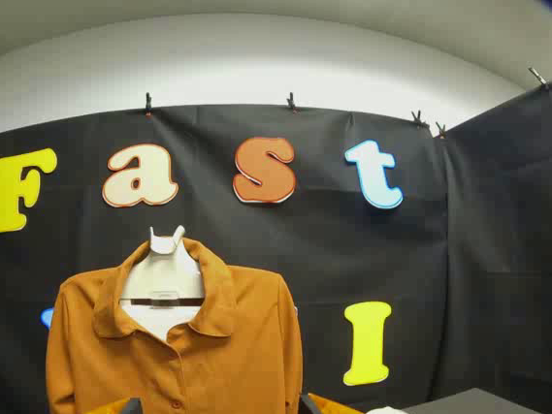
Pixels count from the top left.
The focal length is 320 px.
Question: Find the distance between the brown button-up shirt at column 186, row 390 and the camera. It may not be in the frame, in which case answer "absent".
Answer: 39.0 cm

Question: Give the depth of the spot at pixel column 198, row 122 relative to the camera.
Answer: 102.4 cm

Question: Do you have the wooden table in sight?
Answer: Nope

